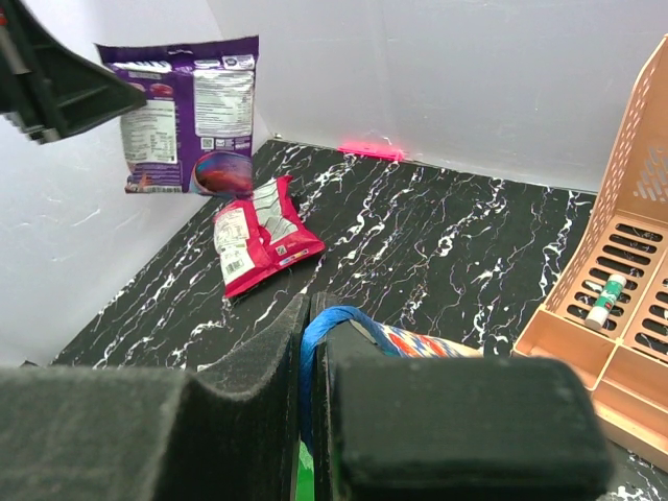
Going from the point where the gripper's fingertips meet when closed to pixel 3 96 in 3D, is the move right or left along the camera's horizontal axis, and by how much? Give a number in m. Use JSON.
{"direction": "left", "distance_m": 0.210}

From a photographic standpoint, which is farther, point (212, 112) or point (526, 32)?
point (526, 32)

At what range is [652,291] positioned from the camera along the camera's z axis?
1.707ft

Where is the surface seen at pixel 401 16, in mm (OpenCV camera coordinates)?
(107, -382, 653)

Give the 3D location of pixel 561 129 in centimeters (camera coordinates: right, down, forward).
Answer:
(35.3, -19.4, 63.5)

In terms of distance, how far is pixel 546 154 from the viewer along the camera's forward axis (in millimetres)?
678

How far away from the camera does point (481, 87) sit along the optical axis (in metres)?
0.660

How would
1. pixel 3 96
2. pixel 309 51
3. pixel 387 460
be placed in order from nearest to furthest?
pixel 387 460, pixel 3 96, pixel 309 51

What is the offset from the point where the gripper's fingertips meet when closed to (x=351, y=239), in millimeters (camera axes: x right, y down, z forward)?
(38, -44, 595)

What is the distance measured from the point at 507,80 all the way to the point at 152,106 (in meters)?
0.524

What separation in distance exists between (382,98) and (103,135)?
0.531 meters

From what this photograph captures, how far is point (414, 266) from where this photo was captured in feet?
2.178

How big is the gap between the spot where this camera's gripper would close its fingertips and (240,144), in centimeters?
29.3

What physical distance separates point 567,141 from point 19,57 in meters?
0.687

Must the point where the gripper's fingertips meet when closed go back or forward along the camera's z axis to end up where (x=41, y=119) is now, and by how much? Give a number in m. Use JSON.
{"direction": "forward", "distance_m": 0.141}

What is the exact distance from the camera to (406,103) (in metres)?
0.767

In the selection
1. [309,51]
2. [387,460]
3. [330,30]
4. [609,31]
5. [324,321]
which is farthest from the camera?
[309,51]

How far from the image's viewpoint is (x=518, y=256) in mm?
622

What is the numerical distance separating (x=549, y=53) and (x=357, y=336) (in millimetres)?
632

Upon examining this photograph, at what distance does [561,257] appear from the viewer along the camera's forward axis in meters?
0.599

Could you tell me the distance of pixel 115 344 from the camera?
29.32 inches

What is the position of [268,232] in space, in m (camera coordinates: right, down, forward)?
(-0.122, -0.041, 0.764)

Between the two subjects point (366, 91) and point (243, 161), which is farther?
point (366, 91)

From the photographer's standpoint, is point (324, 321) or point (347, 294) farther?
point (347, 294)

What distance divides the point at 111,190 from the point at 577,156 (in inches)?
33.12

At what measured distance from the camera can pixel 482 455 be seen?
0.030 m

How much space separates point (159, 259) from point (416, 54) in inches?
25.26
